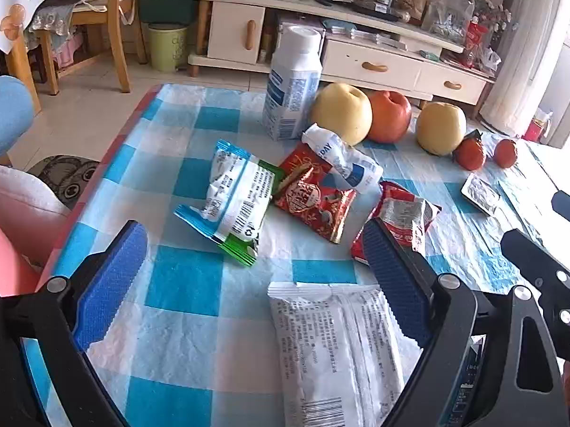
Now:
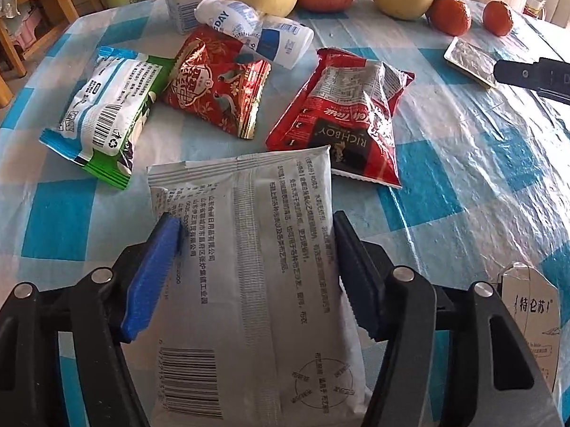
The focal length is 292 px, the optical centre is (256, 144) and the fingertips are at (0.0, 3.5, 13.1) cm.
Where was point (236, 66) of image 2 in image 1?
[336, 191]
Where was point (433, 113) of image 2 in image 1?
[449, 235]
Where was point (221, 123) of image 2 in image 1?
[319, 229]
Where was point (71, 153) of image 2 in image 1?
[209, 232]
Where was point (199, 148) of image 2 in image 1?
[303, 244]
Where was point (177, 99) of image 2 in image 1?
[288, 205]
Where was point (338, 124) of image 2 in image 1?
[396, 241]
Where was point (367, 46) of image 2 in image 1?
[410, 179]
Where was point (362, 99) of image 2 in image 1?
[411, 226]
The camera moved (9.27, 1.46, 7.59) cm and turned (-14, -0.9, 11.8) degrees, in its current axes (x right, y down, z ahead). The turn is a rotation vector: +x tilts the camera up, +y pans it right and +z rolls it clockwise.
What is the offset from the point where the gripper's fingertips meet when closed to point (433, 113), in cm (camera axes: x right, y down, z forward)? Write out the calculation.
Match in image 1: (449, 235)
Lens distortion: too large to triangulate
Depth ≈ 19.5 cm
Right of the camera ≈ 13.7 cm
Down from the camera ≈ -2.4 cm
From the fingertips = (right, down, depth) - fingertips = (13.7, -2.4, 19.5) - (0.0, 3.5, 13.1) = (13.7, -5.9, 6.4) cm
Between the fingers? no
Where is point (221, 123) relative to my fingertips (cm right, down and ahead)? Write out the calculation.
Match in image 1: (319, 229)
Lens distortion: small
Without the rotation = (319, 229) rotated by (14, 0.9, -11.8) degrees = (330, 142)
Disparity in x = 330 - 221 = 109 px
Pixels from centre = 330 - 256 = 74 px
Depth = (focal length * move right - pixels from centre * move ahead) / disparity = (292 * 9.27 - 74 * 7.59) / 109 = (2706.84 - 561.66) / 109 = 2145.18 / 109 = 19.7 cm
Right of the camera = (x - centre x) * depth / focal length = (221 - 256) * 19.7 / 292 = -2.4 cm
Down from the camera = (y - centre y) * depth / focal length = (123 - 144) * 19.7 / 292 = -1.4 cm
From the fingertips = (right, down, depth) - fingertips = (-2.4, -1.4, 19.7) - (0.0, 3.5, 13.1) = (-2.4, -4.9, 6.6) cm
Between the fingers? no
